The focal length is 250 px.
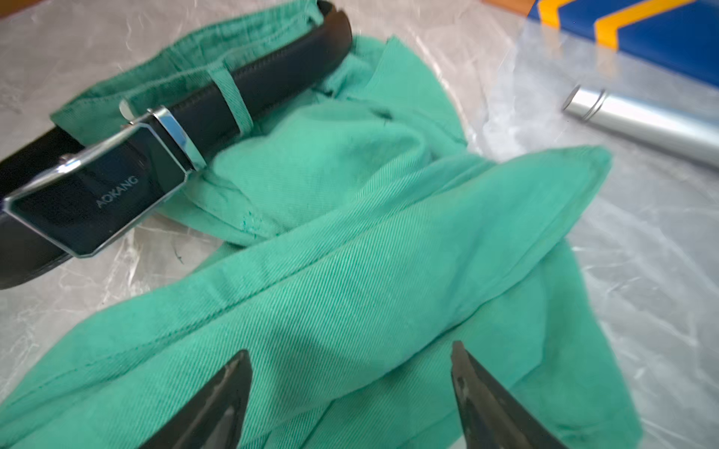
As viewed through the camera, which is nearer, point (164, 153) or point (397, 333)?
point (397, 333)

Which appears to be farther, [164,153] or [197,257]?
[197,257]

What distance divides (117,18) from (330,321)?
1.672 feet

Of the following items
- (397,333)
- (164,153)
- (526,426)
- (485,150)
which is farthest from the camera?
(485,150)

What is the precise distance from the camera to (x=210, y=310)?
4.60 inches

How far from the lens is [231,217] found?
17.7 cm

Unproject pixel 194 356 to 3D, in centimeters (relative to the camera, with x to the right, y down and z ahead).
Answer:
(-6.5, 5.3, 10.4)

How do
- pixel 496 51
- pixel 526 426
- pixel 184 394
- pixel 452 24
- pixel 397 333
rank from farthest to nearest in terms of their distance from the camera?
pixel 452 24, pixel 496 51, pixel 397 333, pixel 184 394, pixel 526 426

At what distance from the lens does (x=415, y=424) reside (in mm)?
136

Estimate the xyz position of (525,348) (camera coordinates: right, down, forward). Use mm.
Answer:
(108, 75, 157)

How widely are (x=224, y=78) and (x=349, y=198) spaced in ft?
0.386

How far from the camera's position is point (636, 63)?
1.077 ft

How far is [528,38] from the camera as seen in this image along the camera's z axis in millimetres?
351

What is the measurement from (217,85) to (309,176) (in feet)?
0.289

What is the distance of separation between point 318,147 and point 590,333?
207 millimetres

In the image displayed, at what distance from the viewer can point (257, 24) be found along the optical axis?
0.233 meters

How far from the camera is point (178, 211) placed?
0.193m

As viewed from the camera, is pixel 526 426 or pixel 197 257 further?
pixel 197 257

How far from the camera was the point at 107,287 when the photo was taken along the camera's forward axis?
0.196 m

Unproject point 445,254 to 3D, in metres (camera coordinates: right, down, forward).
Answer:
(0.051, 0.018, 0.137)

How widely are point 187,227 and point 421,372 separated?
21.0 centimetres

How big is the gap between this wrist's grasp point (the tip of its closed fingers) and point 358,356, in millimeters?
27

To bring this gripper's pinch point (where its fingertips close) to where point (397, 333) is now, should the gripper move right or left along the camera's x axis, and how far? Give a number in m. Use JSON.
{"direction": "right", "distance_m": 0.022}

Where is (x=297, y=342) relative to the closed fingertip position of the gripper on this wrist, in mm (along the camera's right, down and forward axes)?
(-25, 1, 18)

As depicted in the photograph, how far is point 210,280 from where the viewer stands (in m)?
0.122

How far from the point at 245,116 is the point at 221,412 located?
172mm

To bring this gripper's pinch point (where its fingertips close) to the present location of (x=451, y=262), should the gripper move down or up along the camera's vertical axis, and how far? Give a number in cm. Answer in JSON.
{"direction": "up", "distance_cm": 2.8}
